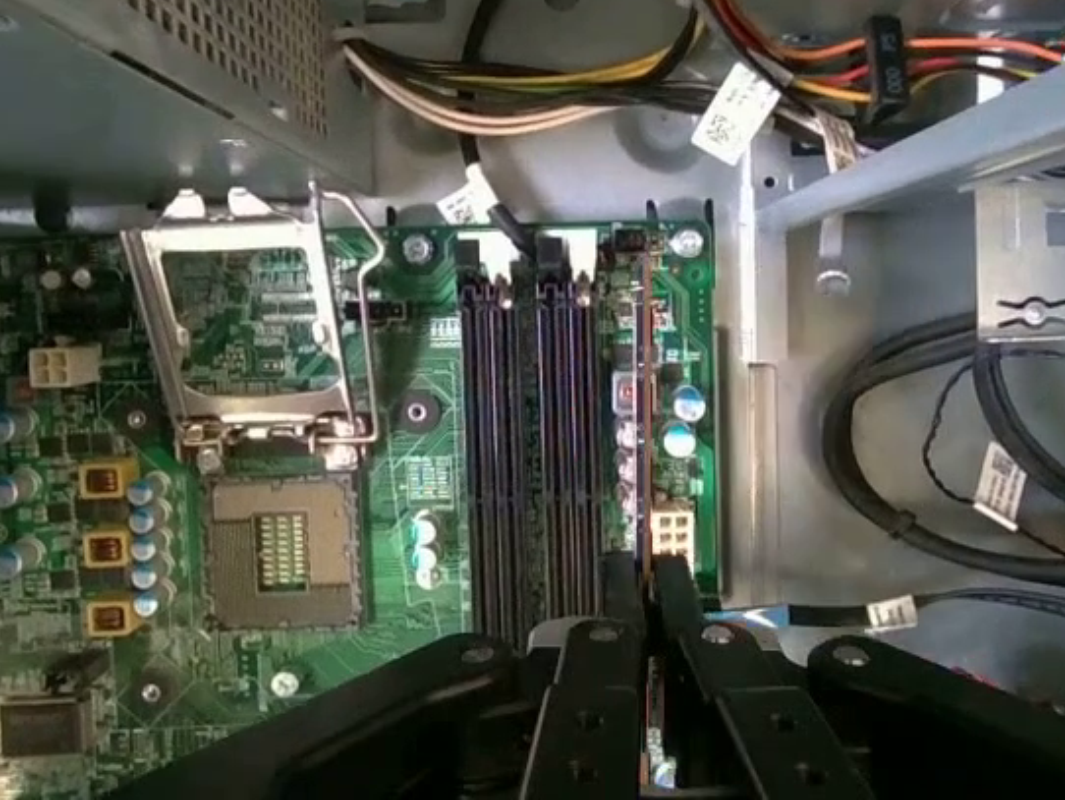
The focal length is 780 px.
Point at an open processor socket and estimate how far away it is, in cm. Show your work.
Pixel: (276, 535)
Edge pixels: (208, 555), (357, 549)
Span in pixels = sqrt((357 - 208)^2 + (555 - 549)^2) = 149 px
True span ≈ 4.0 cm
Depth = focal length * true span / span in pixels = 780 * 4.0 / 149 = 20.9 cm
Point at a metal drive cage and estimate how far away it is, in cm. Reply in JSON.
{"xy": [944, 152], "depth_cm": 10.5}
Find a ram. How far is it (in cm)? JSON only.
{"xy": [641, 417], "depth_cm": 20.3}
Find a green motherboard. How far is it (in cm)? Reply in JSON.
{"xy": [413, 425], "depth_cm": 20.8}
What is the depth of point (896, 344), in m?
0.219
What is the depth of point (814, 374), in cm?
22.6
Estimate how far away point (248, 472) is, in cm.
20.6
